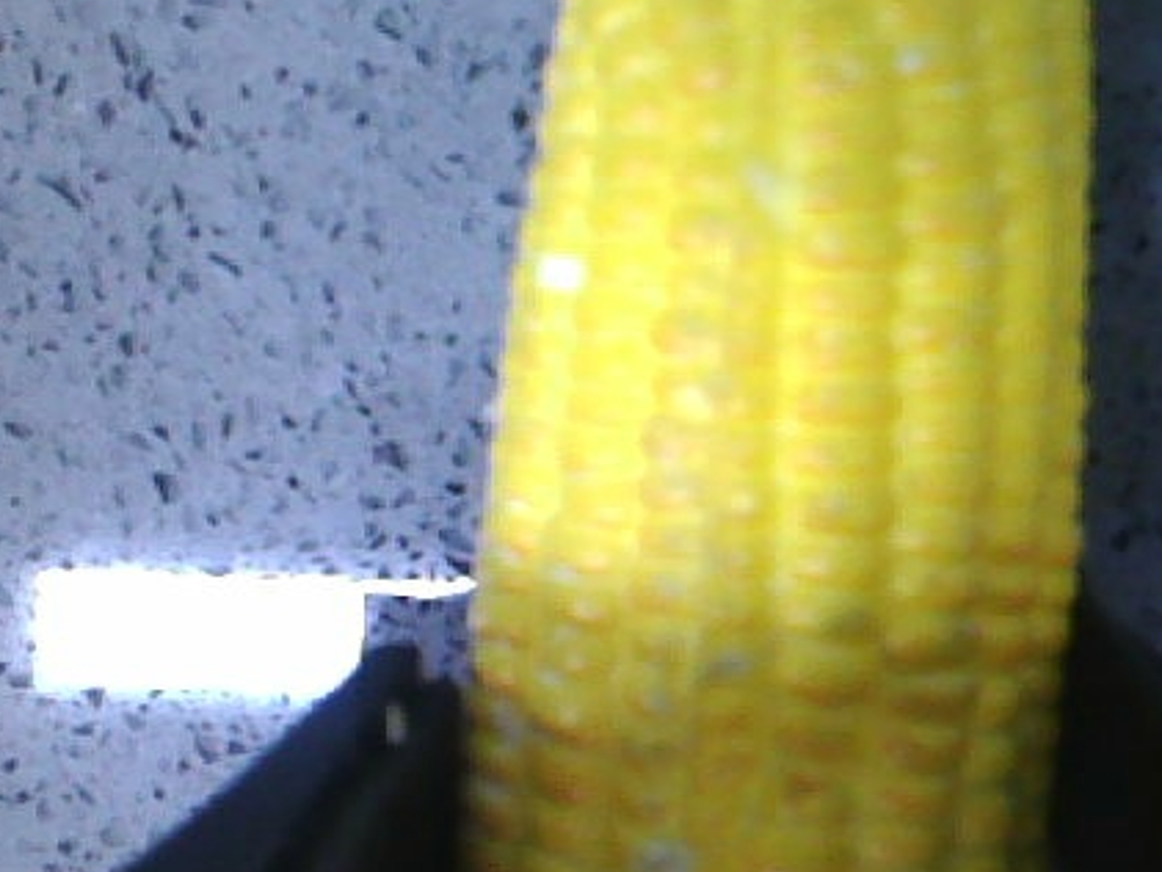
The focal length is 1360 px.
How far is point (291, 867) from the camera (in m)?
0.079
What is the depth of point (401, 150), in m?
0.145
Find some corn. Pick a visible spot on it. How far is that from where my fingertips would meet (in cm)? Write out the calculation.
Where the fingertips would meet: at (757, 738), depth ≈ 11.7 cm
Corn: at (776, 561), depth ≈ 9.1 cm
Forward = object depth − fingertip depth = 9.1 − 11.7 = -2.6 cm
Right of the fingertips ≈ 0.1 cm
Down from the fingertips ≈ -1.9 cm
Distance = √(forward² + right² + down²) = √((-2.6)² + 0.1² + (-1.9)²) = 3.2 cm
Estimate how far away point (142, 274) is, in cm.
14.7
